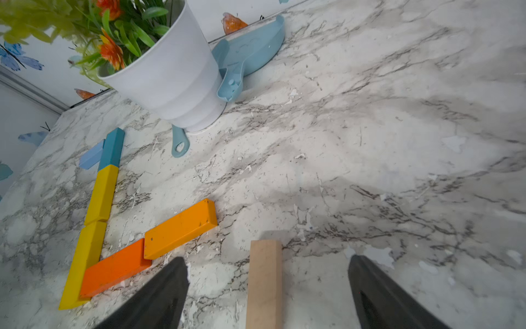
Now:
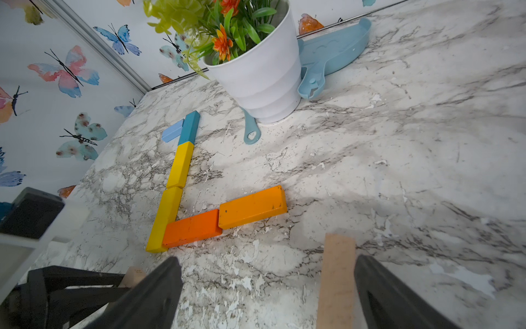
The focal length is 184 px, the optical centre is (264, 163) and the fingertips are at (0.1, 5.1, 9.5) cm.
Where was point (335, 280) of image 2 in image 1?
[260, 290]
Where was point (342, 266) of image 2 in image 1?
[266, 273]
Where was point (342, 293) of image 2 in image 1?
[267, 302]
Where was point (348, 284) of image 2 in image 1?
[272, 291]
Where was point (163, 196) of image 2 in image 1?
[81, 235]
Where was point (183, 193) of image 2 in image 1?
[108, 226]
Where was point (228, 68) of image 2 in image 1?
[124, 78]
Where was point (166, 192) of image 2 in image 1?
[85, 230]
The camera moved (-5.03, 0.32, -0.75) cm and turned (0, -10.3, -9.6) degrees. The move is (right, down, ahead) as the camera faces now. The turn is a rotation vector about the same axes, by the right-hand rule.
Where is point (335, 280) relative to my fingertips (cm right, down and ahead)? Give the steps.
In image 1: (260, 290)
Lens distortion: small
Corrected for the turn = (260, 290) rotated by (0, 10.3, 9.6) degrees = (272, 291)
Disparity in x = 272 - 335 = -63 px
Pixels from centre = 272 - 264 = 8 px
Depth = (focal length · move right - pixels from centre · move ahead) / disparity = (184 · (-5.03) - 8 · (-0.75)) / (-63) = (-925.52 - (-6)) / (-63) = -919.52 / (-63) = 14.6 cm
Right of the camera ≈ 5.7 cm
Down from the camera ≈ 8.7 cm
From the fingertips = (right, down, depth) - fingertips = (5.7, 8.7, 14.6) - (0.1, 5.1, 9.5) = (5.6, 3.6, 5.1) cm
If I closed now, would that point be between the fingertips? no
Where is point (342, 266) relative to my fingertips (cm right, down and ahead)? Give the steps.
In image 1: (266, 273)
Lens distortion: small
Corrected for the turn = (266, 273) rotated by (0, 10.3, 9.6) degrees = (281, 276)
Disparity in x = 281 - 342 = -61 px
Pixels from centre = 281 - 264 = 17 px
Depth = (focal length · move right - pixels from centre · move ahead) / disparity = (184 · (-5.03) - 17 · (-0.75)) / (-61) = (-925.52 - (-12.75)) / (-61) = -912.77 / (-61) = 15.0 cm
Right of the camera ≈ 6.4 cm
Down from the camera ≈ 7.8 cm
From the fingertips = (right, down, depth) - fingertips = (6.4, 7.8, 15.0) - (0.1, 5.1, 9.5) = (6.3, 2.7, 5.5) cm
If I closed now, would that point be between the fingertips? no
